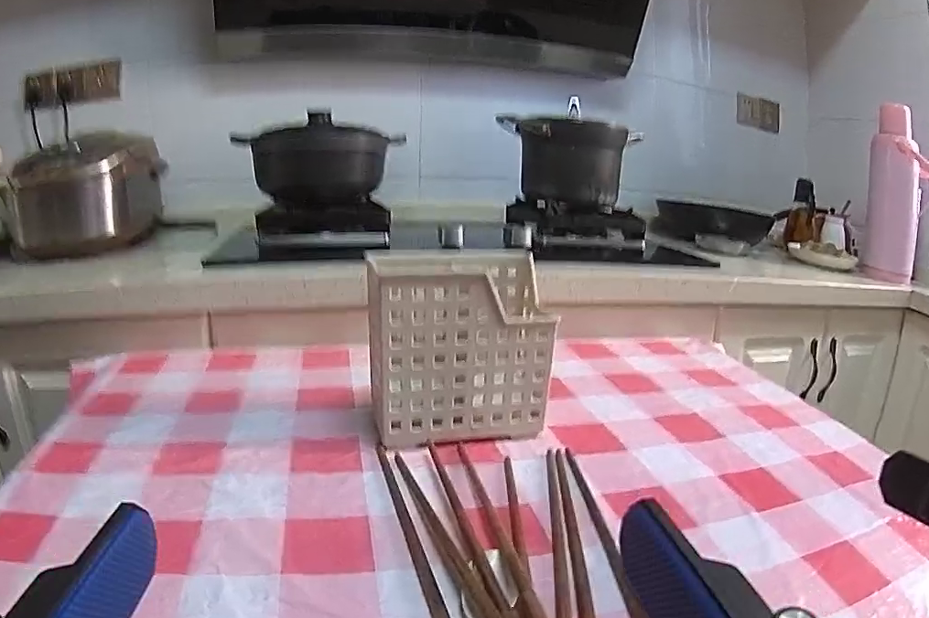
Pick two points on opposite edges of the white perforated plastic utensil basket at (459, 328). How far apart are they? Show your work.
True size ≈ 14.7 cm
Opposite edges: (371, 352), (554, 344)
Apparent size = √((554 - 371)² + (352 - 344)²) = 183 px
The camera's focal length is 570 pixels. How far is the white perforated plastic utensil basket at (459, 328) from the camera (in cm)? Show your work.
Depth = focal length × true size / apparent size = 570 × 14.7 / 183 = 45.8 cm
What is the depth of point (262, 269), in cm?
69.5
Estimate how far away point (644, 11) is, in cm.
97.7
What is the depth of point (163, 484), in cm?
39.6
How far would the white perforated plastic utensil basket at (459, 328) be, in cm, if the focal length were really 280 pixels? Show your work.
Depth = focal length × true size / apparent size = 280 × 14.7 / 183 = 22.5 cm
